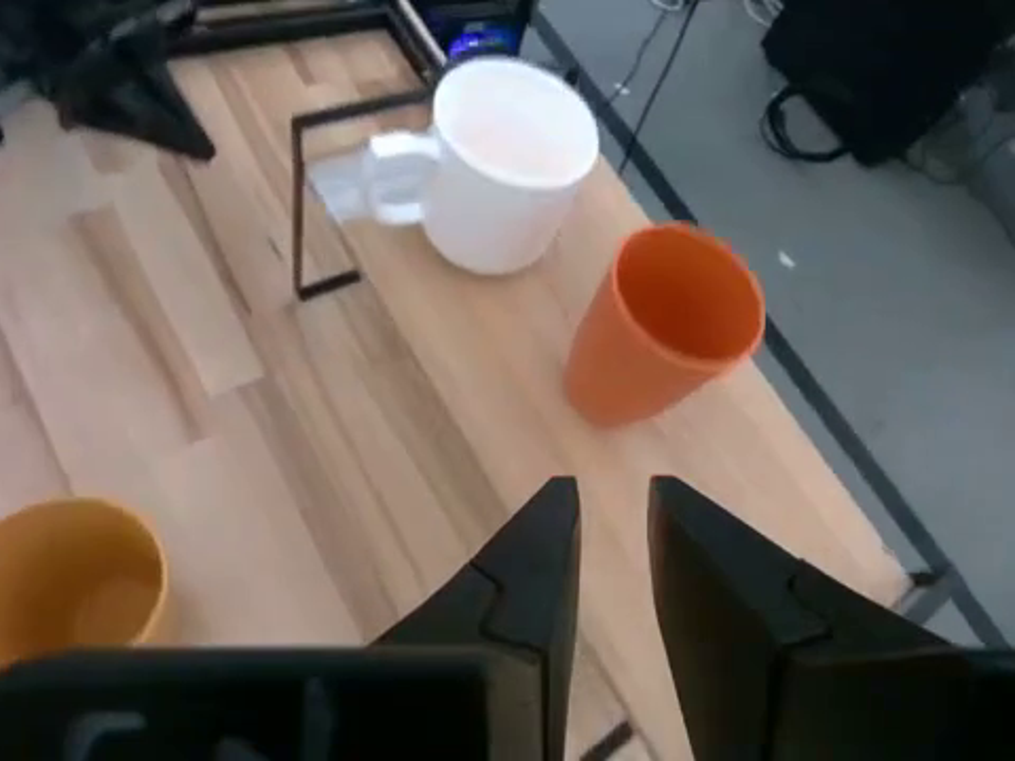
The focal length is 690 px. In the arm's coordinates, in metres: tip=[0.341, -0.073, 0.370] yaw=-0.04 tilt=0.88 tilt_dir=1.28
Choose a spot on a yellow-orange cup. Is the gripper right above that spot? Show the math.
Yellow-orange cup: pixel (58, 582)
Spot straight below the gripper: (397, 682)
Gap right in the picture ~ -0.186 m
Gap up in the picture ~ 0.038 m
Picture right, in the arm's axes = (cos(yaw), sin(yaw)) = (cos(-0.04), sin(-0.04)) = (0.999, -0.040)
Picture up, in the arm's axes = (-sin(yaw), cos(yaw)) = (0.040, 0.999)
Move = gap right * picture right + gap up * picture up = -0.186 * (0.999, -0.040) + 0.038 * (0.040, 0.999) = (-0.184, 0.045) m
New position = tip + move = (0.341, -0.073) + (-0.184, 0.045) = (0.157, -0.028) m
Distance to move = sqrt((-0.184)**2 + 0.045**2) = 0.189 m
Lined up (within 0.02 m)? 0.189 >= 0.02, so no
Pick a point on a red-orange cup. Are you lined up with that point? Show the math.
Red-orange cup: pixel (673, 324)
Spot straight below the gripper: (397, 682)
Gap right in the picture ~ 0.109 m
Gap up in the picture ~ 0.164 m
Picture right, in the arm's axes = (cos(yaw), sin(yaw)) = (cos(-0.04), sin(-0.04)) = (0.999, -0.040)
Picture up, in the arm's axes = (-sin(yaw), cos(yaw)) = (0.040, 0.999)
Move = gap right * picture right + gap up * picture up = 0.109 * (0.999, -0.040) + 0.164 * (0.040, 0.999) = (0.115, 0.159) m
New position = tip + move = (0.341, -0.073) + (0.115, 0.159) = (0.456, 0.086) m
Distance to move = sqrt(0.115**2 + 0.159**2) = 0.196 m
Lined up (within 0.02 m)? 0.196 >= 0.02, so no
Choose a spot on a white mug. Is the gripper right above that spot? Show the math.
White mug: pixel (481, 178)
Spot straight below the gripper: (397, 682)
Gap right in the picture ~ -0.005 m, after correcting for the viewing angle (in raw pixels, the point is right of the landing spot)
Gap up in the picture ~ 0.206 m
Picture right, in the arm's axes = (cos(yaw), sin(yaw)) = (cos(-0.04), sin(-0.04)) = (0.999, -0.040)
Picture up, in the arm's axes = (-sin(yaw), cos(yaw)) = (0.040, 0.999)
Move = gap right * picture right + gap up * picture up = -0.005 * (0.999, -0.040) + 0.206 * (0.040, 0.999) = (0.003, 0.206) m
New position = tip + move = (0.341, -0.073) + (0.003, 0.206) = (0.344, 0.133) m
Distance to move = sqrt(0.003**2 + 0.206**2) = 0.206 m
Lined up (within 0.02 m)? 0.206 >= 0.02, so no
